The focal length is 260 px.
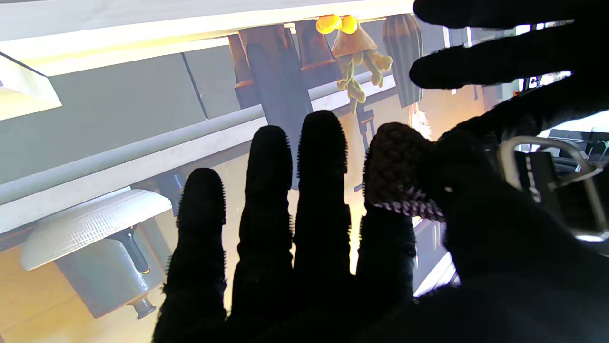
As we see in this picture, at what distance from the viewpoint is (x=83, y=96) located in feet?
0.91

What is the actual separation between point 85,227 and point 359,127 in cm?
44.6

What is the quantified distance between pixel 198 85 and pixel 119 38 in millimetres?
93

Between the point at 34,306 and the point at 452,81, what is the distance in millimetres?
438

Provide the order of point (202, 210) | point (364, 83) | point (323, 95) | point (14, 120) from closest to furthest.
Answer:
1. point (202, 210)
2. point (14, 120)
3. point (323, 95)
4. point (364, 83)

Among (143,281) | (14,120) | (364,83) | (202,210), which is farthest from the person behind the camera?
(364,83)

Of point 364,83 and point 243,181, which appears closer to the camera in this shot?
point 243,181

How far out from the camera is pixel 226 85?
358 millimetres

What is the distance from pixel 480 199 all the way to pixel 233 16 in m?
0.39

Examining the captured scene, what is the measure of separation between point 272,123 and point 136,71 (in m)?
0.18

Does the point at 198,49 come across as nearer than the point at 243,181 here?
Yes

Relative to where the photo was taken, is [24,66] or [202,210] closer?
[202,210]

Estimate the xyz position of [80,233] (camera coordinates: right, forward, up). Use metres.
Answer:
(-0.251, 0.287, -0.069)

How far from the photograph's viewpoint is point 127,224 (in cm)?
31.2

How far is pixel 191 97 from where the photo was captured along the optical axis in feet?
1.10

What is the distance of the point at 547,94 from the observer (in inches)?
5.03

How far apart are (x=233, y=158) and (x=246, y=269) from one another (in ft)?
1.00

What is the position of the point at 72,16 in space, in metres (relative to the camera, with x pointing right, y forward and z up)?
(-0.240, 0.264, 0.160)

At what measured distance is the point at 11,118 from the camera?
0.25 meters

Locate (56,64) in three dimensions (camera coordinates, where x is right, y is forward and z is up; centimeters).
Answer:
(-25.4, 26.2, 10.9)

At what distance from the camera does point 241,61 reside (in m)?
0.37

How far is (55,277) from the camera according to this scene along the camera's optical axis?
0.918 feet

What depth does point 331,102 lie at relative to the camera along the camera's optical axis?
46.2cm
